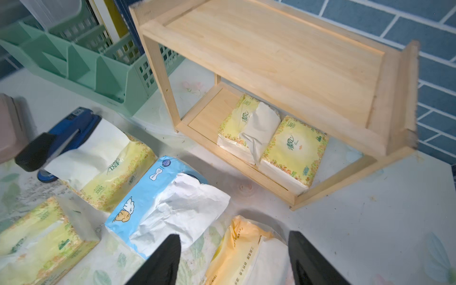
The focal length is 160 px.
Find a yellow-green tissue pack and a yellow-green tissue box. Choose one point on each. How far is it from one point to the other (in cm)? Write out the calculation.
Yellow-green tissue pack: pixel (106, 189), depth ~ 27.0 cm
Yellow-green tissue box: pixel (292, 156), depth ~ 29.5 cm
Difference across the image ~ 32.6 cm
Depth difference = 29.5 - 27.0 = 2.5 cm
Straight-line distance = sqrt(difference across the image**2 + depth difference**2) = sqrt(32.6**2 + 2.5**2) = 32.7 cm
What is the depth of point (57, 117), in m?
0.383
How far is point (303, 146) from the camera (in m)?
0.308
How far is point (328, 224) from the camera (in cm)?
31.9
